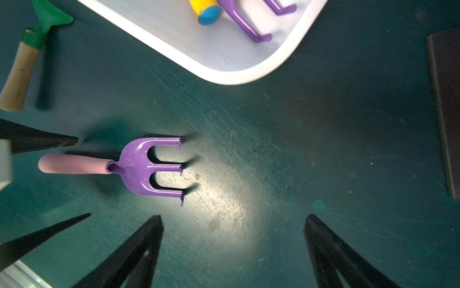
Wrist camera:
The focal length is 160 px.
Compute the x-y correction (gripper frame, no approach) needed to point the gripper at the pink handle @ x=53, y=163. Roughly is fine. left by 23 cm and down by 4 cm
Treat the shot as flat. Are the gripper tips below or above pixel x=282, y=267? above
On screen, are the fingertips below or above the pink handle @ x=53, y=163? below
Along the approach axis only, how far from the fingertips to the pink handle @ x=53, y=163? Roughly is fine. 11 cm
